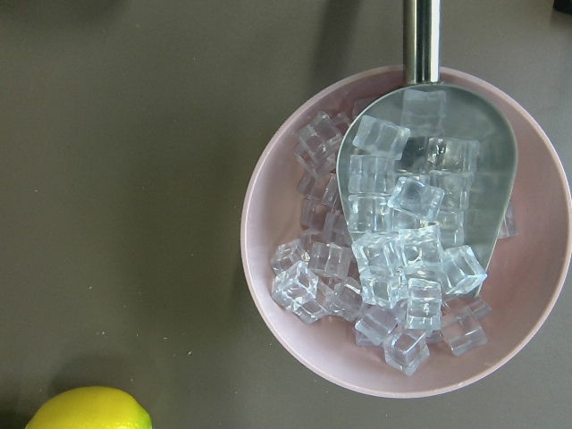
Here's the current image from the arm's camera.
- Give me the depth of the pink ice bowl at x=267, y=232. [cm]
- Depth: 28.6 cm.
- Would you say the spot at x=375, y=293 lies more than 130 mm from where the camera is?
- Yes.
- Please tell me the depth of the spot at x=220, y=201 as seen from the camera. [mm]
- 337 mm, roughly.
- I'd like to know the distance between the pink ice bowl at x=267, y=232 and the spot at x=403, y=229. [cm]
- I get 9.1 cm.
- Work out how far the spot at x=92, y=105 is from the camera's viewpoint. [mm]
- 329 mm.
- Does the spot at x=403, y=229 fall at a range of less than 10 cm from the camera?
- No.
